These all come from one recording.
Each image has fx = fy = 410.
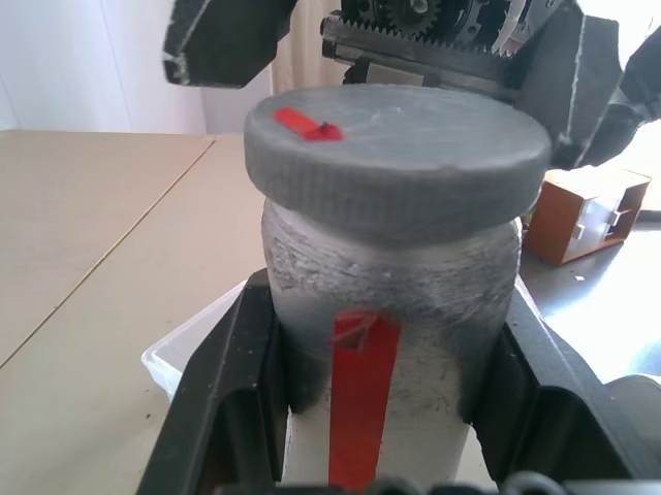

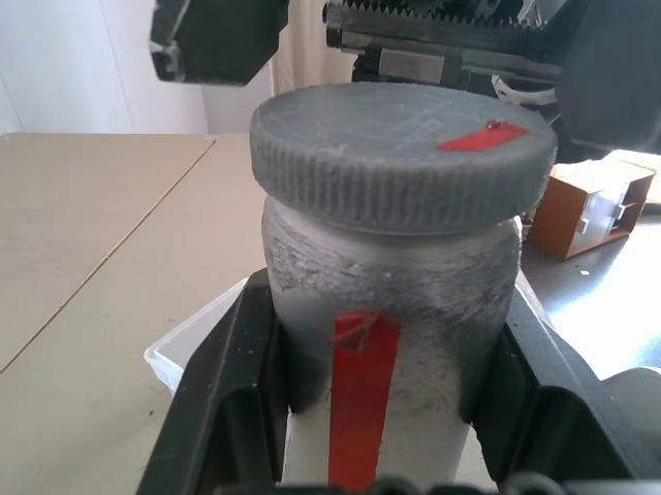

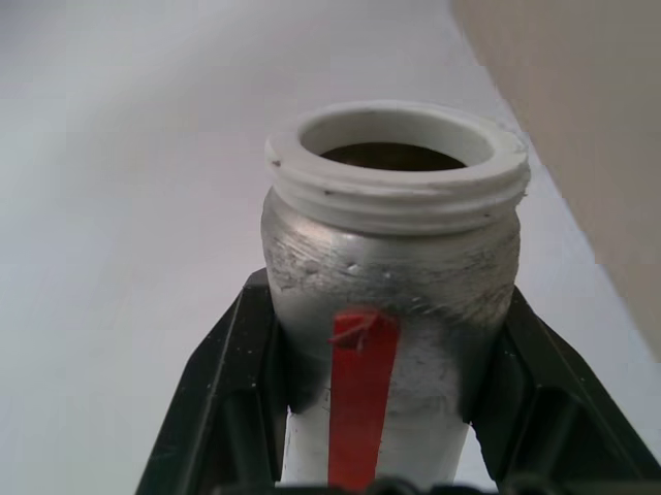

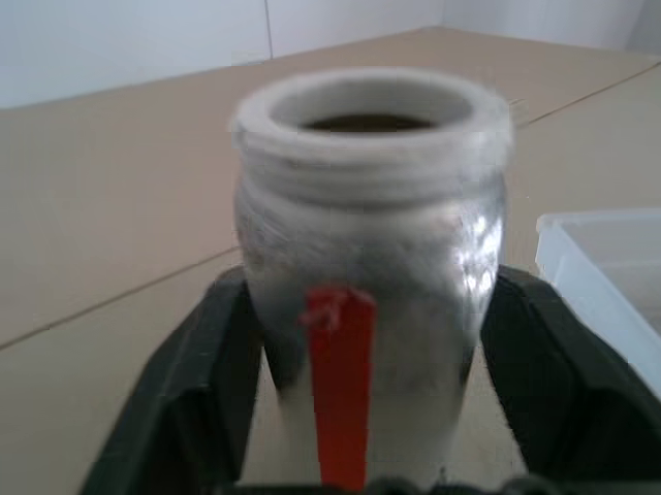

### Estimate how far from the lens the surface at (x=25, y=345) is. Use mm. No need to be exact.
159 mm.

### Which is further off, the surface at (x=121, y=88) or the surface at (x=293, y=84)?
The surface at (x=121, y=88).

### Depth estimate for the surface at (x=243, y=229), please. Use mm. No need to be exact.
67 mm.

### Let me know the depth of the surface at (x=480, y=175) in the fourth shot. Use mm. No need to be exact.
63 mm.

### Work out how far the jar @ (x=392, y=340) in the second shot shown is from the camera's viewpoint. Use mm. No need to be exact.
59 mm.

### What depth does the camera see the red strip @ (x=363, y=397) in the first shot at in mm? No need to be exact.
66 mm.

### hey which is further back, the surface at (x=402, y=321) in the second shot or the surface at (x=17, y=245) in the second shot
The surface at (x=17, y=245) in the second shot.

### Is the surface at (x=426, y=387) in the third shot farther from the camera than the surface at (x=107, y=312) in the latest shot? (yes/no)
No.

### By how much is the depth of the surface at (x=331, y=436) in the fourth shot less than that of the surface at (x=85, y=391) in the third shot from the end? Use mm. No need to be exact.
175 mm.

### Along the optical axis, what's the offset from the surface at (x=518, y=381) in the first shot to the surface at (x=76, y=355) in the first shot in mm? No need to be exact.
209 mm.

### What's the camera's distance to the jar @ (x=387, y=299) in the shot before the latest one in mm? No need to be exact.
57 mm.

